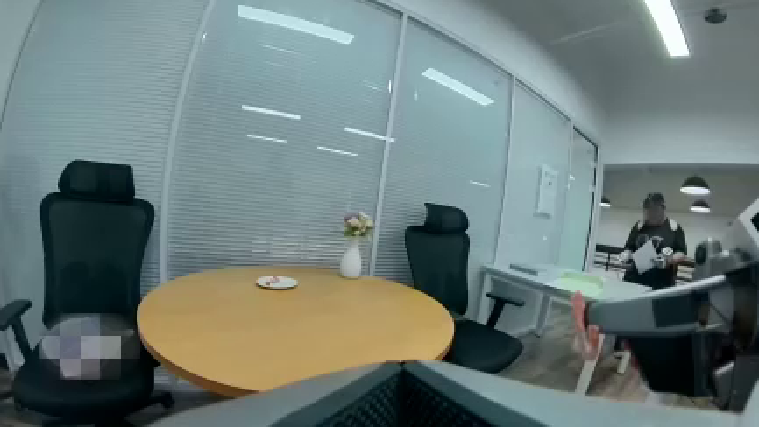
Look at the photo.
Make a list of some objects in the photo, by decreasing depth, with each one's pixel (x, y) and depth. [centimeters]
1. white desk: [547, 280]; 154.8 cm
2. black office chair: [439, 249]; 150.0 cm
3. white flower vase: [351, 263]; 119.3 cm

